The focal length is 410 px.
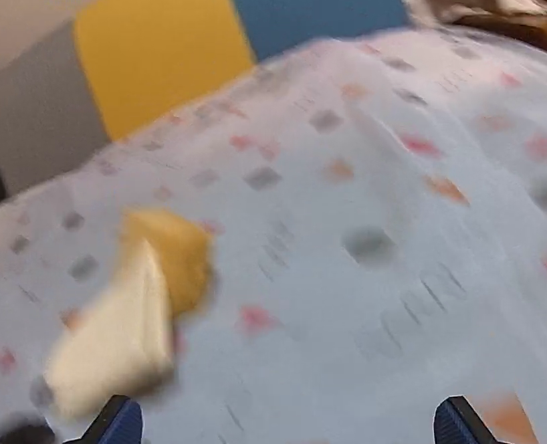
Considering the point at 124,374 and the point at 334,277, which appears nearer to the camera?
the point at 124,374

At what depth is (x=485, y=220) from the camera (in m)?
0.246

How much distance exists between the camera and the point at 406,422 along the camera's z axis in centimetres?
15.7

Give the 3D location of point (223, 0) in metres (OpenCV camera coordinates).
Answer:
(-0.117, -0.513, 0.844)

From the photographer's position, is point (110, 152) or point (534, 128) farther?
point (110, 152)

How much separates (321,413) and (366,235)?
137 millimetres

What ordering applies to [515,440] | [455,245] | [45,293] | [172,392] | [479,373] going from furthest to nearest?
[45,293]
[455,245]
[172,392]
[479,373]
[515,440]

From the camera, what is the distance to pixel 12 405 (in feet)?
0.777

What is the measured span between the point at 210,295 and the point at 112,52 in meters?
0.839

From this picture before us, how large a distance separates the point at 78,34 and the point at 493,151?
0.978 metres

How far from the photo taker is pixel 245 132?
0.543 m

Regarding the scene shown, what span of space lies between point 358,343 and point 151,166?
1.607ft

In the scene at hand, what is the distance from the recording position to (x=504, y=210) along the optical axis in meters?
0.247

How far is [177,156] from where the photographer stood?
0.599 m

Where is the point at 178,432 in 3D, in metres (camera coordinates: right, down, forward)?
(-0.051, 0.108, 0.189)

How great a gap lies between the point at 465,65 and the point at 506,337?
405 mm

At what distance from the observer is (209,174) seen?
47.5 centimetres

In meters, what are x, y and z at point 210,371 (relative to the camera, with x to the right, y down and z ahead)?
(-0.036, 0.084, 0.221)

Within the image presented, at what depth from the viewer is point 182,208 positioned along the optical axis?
1.376 feet

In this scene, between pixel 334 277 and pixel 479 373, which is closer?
pixel 479 373

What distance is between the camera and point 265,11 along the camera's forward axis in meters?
0.847

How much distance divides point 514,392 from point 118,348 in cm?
20.1

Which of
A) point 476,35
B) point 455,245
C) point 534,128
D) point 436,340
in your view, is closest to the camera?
point 436,340
